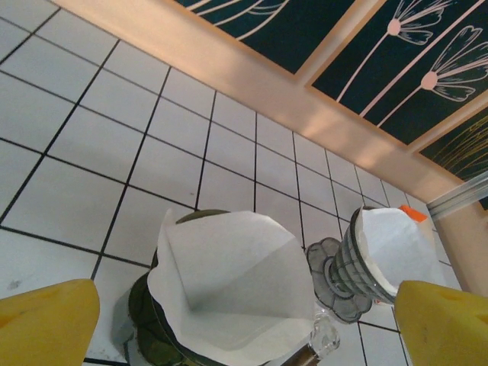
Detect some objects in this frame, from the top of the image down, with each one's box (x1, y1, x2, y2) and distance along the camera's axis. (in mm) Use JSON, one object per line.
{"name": "white paper coffee filter", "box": [355, 208, 445, 296], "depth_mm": 318}
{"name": "white paper coffee filter", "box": [148, 212, 315, 366], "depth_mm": 225}

